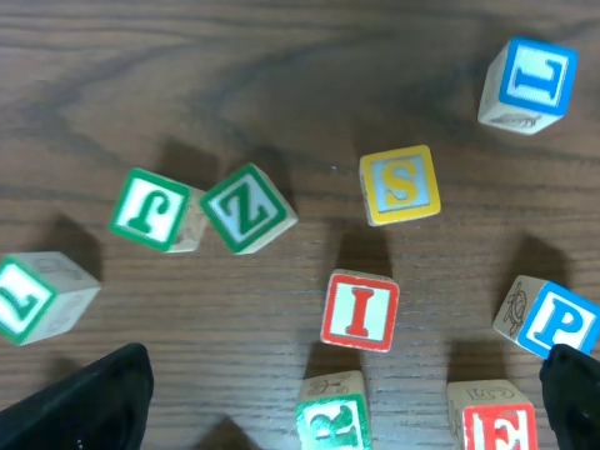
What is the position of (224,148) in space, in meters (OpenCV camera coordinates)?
(-0.038, -0.039, 0.213)

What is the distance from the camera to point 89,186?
0.725 feet

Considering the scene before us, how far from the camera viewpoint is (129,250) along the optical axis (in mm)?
217

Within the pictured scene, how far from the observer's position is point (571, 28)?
0.631 ft

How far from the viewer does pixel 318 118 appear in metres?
0.21

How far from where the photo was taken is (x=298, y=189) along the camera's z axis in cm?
20.7

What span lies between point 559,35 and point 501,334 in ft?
0.51

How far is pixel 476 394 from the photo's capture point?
0.17 meters

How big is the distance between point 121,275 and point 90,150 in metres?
0.07

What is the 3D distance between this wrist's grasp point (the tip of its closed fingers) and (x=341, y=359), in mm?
111

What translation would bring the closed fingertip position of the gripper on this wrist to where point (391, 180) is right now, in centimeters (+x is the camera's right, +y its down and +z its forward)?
(3.0, -5.3, 7.6)

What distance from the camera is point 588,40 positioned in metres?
0.19

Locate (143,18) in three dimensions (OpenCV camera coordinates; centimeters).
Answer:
(-8.2, -10.9, 22.1)

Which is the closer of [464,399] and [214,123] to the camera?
[464,399]

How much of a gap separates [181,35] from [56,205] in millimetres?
109

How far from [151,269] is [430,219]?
0.469 feet

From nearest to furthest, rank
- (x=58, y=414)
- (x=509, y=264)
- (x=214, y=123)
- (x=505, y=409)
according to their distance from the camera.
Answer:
(x=58, y=414) < (x=505, y=409) < (x=509, y=264) < (x=214, y=123)

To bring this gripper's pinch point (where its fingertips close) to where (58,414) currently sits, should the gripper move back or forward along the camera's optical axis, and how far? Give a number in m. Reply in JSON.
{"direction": "back", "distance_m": 0.024}

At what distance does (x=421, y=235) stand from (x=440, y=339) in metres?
0.05

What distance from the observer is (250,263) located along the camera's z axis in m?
0.21

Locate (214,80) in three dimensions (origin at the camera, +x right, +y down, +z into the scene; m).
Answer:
(-0.043, -0.075, 0.215)

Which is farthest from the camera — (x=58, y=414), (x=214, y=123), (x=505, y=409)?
(x=214, y=123)

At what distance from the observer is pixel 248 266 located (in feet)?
0.68

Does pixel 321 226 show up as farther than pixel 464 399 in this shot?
Yes

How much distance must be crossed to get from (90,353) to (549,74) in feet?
0.84

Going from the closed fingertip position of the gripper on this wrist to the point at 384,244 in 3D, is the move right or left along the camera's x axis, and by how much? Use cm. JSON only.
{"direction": "right", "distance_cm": 3.3}
